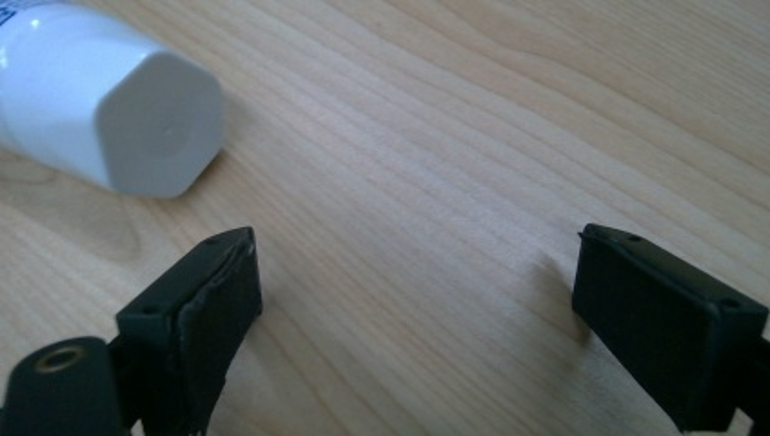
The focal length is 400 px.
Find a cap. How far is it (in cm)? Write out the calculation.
Pixel: (160, 124)
Opposite edges: (73, 173), (130, 25)
Size in pixels = √((130 − 73)² + (173 − 25)²) = 159 px
True size ≈ 3.5 cm
Depth = focal length × true size ÷ size in pixels = 400 × 3.5 ÷ 159 = 8.8 cm
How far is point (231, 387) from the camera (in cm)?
9.6
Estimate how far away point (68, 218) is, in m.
0.111
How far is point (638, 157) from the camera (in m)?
0.118
